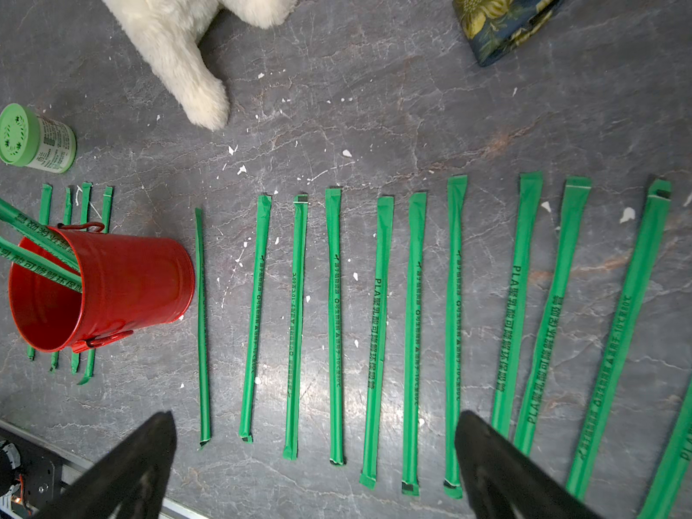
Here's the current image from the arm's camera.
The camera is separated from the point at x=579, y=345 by 227 mm.
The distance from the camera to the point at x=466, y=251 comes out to 244 mm.
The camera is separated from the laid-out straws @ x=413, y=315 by 249 mm.
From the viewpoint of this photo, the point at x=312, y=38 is 274 mm away.
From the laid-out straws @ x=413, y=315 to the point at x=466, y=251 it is 64 mm.
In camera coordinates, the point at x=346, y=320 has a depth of 267 mm.
